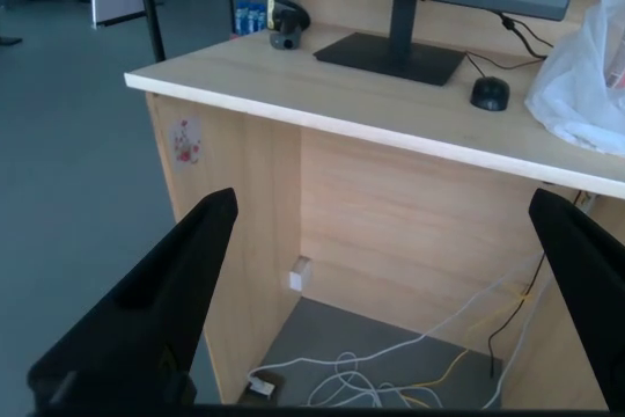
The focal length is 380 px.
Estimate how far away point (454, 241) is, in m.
1.108
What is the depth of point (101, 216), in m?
1.698
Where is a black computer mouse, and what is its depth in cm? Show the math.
Location: (491, 92)
Edges: (474, 89), (509, 98)
Span in the image = sqrt((509 - 474)^2 + (98 - 89)^2) = 36 px
Actual span ≈ 4.9 cm
Depth = focal length * actual span / span in the image = 380 * 4.9 / 36 = 51.7 cm
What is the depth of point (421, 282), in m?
1.238
